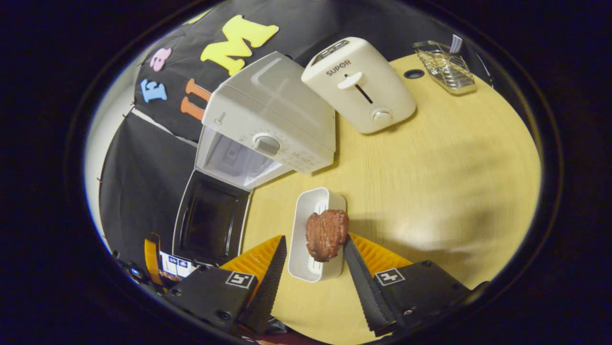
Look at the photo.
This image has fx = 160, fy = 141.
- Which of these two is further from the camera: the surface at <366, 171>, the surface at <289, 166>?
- the surface at <289, 166>
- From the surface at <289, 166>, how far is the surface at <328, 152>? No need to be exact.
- 3 inches
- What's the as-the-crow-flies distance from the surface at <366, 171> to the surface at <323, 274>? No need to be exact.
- 7 inches
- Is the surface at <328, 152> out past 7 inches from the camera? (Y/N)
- Y
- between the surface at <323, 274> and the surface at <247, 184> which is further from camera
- the surface at <247, 184>
